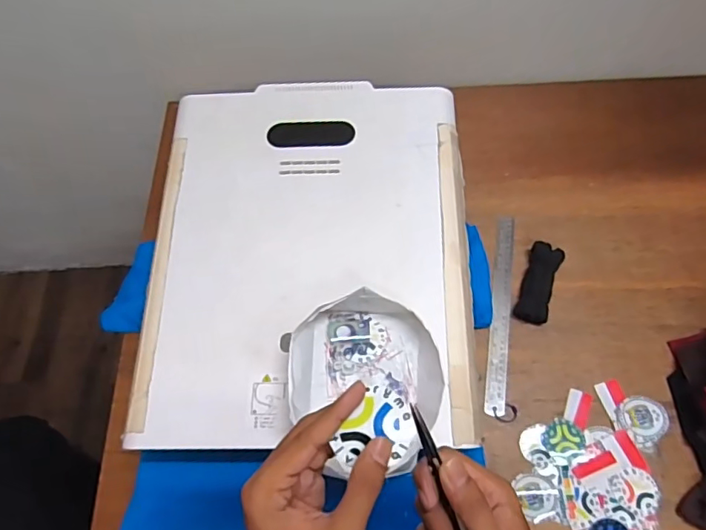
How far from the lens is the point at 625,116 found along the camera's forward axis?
91.3cm

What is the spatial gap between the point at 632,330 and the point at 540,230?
0.670 ft

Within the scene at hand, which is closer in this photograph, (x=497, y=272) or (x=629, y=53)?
(x=497, y=272)

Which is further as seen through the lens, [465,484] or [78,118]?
[78,118]

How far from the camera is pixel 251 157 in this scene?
721 mm

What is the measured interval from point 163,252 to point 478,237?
47.7 cm

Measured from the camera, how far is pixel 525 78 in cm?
101.8

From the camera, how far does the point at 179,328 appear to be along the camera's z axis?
2.051 ft

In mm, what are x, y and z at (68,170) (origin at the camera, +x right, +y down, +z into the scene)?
(-903, -298, 1660)

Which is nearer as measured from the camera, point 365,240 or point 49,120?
point 365,240

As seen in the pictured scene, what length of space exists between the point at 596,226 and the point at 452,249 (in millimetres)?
329

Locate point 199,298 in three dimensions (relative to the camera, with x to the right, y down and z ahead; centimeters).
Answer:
(-19.0, 4.3, 64.1)

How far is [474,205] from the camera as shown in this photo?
878 millimetres

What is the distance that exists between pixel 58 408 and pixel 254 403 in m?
1.316

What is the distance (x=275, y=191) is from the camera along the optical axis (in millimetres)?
697

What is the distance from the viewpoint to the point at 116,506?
2.297 ft

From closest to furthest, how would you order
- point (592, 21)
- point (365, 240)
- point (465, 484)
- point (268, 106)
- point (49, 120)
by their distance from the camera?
point (465, 484), point (365, 240), point (268, 106), point (592, 21), point (49, 120)

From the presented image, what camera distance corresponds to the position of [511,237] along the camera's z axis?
0.836 meters

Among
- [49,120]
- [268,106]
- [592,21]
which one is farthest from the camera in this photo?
[49,120]

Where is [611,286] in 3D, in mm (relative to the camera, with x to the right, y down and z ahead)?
(399, 33, 789)

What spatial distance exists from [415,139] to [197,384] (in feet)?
1.397

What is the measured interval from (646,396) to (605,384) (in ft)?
0.183

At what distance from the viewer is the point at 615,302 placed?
2.554 feet
